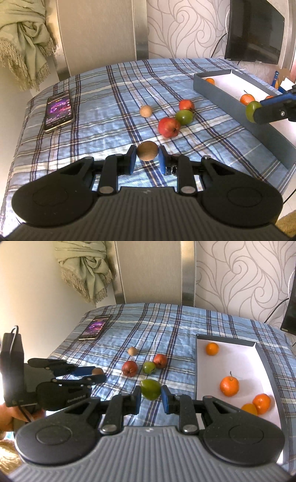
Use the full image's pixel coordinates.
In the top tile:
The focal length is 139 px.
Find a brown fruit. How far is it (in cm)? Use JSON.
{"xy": [147, 153], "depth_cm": 14.6}
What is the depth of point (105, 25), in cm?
43.3
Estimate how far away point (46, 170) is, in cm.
17.0
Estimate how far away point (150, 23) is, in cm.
52.1
